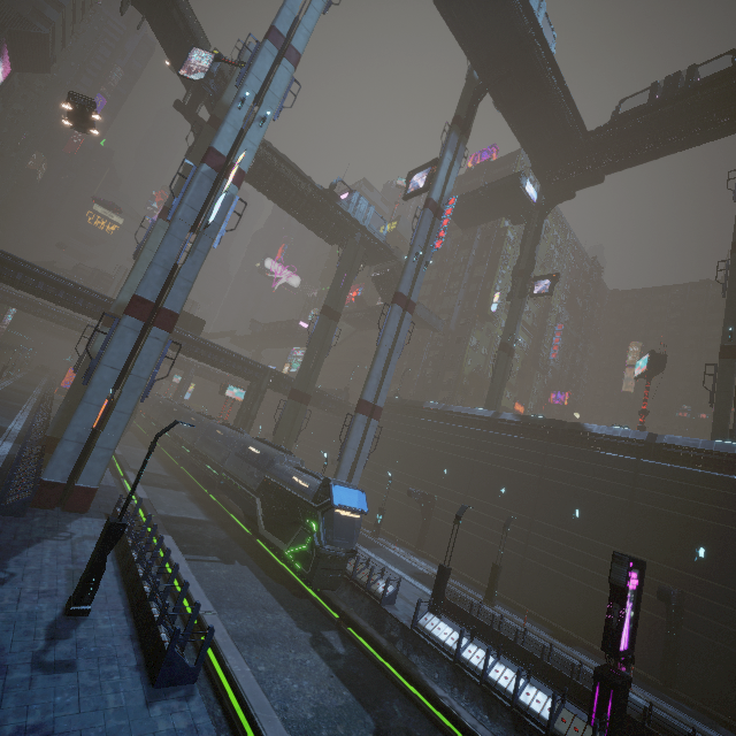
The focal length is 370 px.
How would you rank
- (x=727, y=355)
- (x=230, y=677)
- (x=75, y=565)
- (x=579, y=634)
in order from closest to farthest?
(x=230, y=677), (x=75, y=565), (x=579, y=634), (x=727, y=355)

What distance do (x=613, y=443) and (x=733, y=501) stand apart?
22.6 feet

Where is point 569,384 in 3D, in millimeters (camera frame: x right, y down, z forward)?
(39042, 3226, 71188)

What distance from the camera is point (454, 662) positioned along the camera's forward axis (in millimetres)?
14406

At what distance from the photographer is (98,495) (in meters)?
19.9

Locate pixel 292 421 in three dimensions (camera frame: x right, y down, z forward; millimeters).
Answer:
(-7266, 5159, 35500)

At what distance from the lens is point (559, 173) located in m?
39.1

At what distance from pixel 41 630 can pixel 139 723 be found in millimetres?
3834

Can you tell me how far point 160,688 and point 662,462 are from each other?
28715 mm

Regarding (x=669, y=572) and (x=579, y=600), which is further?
(x=579, y=600)

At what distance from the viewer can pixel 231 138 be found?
20359 millimetres

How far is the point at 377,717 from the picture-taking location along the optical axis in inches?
461

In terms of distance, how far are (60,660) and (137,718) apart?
244 cm

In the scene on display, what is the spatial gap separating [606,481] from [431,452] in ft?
50.2

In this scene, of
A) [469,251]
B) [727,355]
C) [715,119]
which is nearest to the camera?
[727,355]

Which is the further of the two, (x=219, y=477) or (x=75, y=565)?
(x=219, y=477)

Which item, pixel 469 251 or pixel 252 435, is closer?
pixel 469 251

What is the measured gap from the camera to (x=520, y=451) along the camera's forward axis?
30.6m

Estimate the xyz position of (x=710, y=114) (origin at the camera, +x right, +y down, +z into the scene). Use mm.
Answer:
(27978, -20736, 30094)

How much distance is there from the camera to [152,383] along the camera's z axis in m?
18.6

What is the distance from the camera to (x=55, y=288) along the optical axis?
30.0 m

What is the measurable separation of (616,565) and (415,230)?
2573 cm

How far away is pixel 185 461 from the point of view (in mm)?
35406
